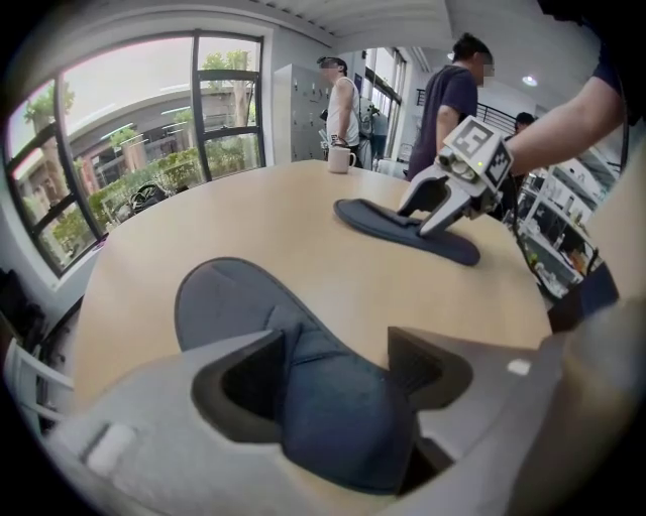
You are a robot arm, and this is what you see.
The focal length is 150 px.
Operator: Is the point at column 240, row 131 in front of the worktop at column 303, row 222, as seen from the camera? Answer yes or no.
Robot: No.
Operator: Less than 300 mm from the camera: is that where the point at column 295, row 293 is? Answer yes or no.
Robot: Yes.
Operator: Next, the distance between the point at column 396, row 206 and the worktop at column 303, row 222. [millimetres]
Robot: 228 mm.
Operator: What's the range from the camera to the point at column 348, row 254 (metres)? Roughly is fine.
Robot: 0.19 m.
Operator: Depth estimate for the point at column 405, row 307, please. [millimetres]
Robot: 138 mm.
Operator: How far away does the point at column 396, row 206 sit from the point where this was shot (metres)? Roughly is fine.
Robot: 0.33 m.
